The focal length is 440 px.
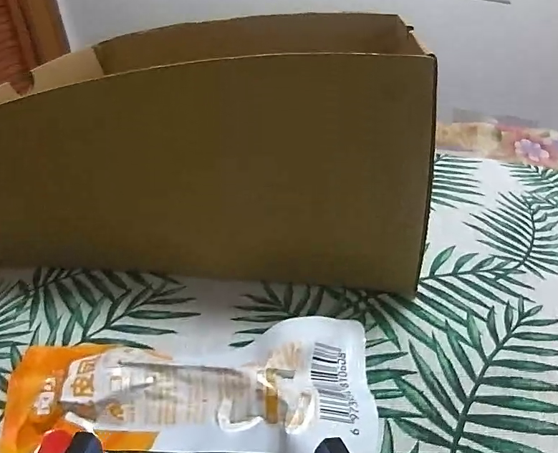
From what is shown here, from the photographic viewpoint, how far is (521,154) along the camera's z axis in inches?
41.53

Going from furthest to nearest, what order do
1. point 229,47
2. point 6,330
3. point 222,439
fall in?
1. point 229,47
2. point 6,330
3. point 222,439

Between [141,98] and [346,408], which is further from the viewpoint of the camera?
[141,98]

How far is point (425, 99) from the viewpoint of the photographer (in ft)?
0.560

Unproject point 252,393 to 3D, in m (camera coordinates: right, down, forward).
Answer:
(-0.009, 0.062, 0.156)

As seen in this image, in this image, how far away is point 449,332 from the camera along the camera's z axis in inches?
7.94

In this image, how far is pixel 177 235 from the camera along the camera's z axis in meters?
0.237

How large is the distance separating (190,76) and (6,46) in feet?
3.535

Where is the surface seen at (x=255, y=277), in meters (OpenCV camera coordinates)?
(-0.013, 0.028, 0.243)

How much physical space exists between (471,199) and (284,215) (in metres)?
0.177

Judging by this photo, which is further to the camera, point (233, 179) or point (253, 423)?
point (233, 179)

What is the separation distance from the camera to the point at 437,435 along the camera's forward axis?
0.508 feet

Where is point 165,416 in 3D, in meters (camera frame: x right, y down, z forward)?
(-0.044, 0.074, 0.158)

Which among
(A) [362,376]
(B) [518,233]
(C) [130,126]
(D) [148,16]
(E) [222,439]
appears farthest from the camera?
(D) [148,16]

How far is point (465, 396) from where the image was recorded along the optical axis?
0.557 ft

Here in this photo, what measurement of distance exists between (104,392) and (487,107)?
211.2 centimetres

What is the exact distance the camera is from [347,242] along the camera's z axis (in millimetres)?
217

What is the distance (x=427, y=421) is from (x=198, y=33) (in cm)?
37.9

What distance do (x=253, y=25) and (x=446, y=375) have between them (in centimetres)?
33.7

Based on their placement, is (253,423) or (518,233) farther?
(518,233)

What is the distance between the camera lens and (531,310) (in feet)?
0.695

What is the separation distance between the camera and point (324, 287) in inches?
9.32

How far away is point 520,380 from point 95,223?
24.0 cm
